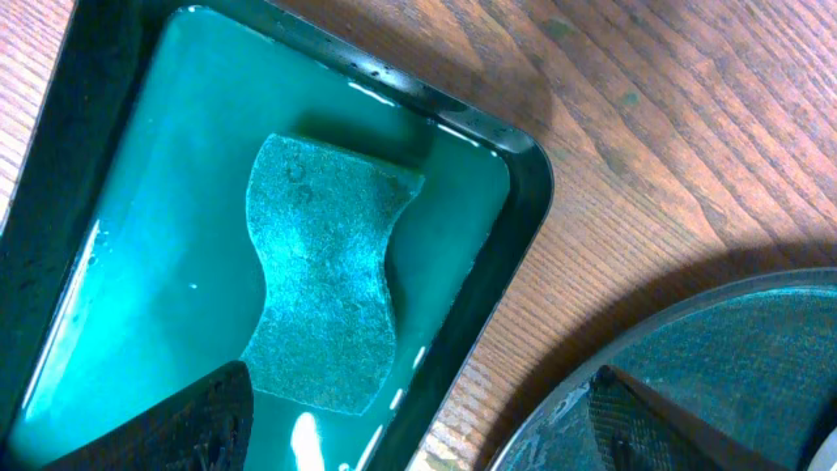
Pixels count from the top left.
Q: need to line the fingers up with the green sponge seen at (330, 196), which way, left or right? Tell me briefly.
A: That's left.
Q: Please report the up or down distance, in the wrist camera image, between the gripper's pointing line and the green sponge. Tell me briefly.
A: 0.9 cm up in the wrist view.
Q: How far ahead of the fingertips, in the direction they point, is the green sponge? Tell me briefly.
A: About 9.6 cm.
